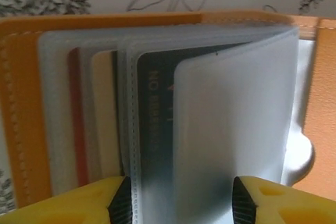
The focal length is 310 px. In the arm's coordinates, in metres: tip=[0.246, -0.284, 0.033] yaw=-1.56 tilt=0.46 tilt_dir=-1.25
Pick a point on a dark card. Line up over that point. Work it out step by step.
Dark card: at (154, 116)
Going straight down, the gripper lands at: (183, 189)
Offset right in the image ≈ -0.009 m
Offset up in the image ≈ 0.026 m
Image right, in the arm's axes = (cos(yaw), sin(yaw)) = (cos(-1.56), sin(-1.56)) = (0.011, -1.000)
Image up, in the arm's axes = (-sin(yaw), cos(yaw)) = (1.000, 0.011)
Move = offset right × image right + offset up × image up = -0.009 × (0.011, -1.000) + 0.026 × (1.000, 0.011) = (0.026, 0.009) m
Target = tip + move = (0.246, -0.284) + (0.026, 0.009) = (0.272, -0.275) m
Length of the move = √(0.026² + 0.009²) = 0.028 m
Lined up already (within 0.02 m)? 0.028 ≥ 0.02, so no
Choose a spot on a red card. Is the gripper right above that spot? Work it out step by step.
Red card: at (77, 125)
Going straight down, the gripper lands at: (183, 189)
Offset right in the image ≈ -0.028 m
Offset up in the image ≈ 0.024 m
Image right, in the arm's axes = (cos(yaw), sin(yaw)) = (cos(-1.56), sin(-1.56)) = (0.011, -1.000)
Image up, in the arm's axes = (-sin(yaw), cos(yaw)) = (1.000, 0.011)
Move = offset right × image right + offset up × image up = -0.028 × (0.011, -1.000) + 0.024 × (1.000, 0.011) = (0.024, 0.028) m
Target = tip + move = (0.246, -0.284) + (0.024, 0.028) = (0.270, -0.256) m
Length of the move = √(0.024² + 0.028²) = 0.037 m
Lined up (within 0.02 m)? 0.037 ≥ 0.02, so no
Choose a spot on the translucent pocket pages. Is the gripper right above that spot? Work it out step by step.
Translucent pocket pages: at (238, 125)
Going straight down, the gripper lands at: (183, 189)
Offset right in the image ≈ 0.020 m
Offset up in the image ≈ 0.017 m
Image right, in the arm's axes = (cos(yaw), sin(yaw)) = (cos(-1.56), sin(-1.56)) = (0.011, -1.000)
Image up, in the arm's axes = (-sin(yaw), cos(yaw)) = (1.000, 0.011)
Move = offset right × image right + offset up × image up = 0.020 × (0.011, -1.000) + 0.017 × (1.000, 0.011) = (0.017, -0.020) m
Target = tip + move = (0.246, -0.284) + (0.017, -0.020) = (0.263, -0.304) m
Length of the move = √(0.017² + (-0.020)²) = 0.026 m
Lined up (within 0.02 m)? 0.026 ≥ 0.02, so no
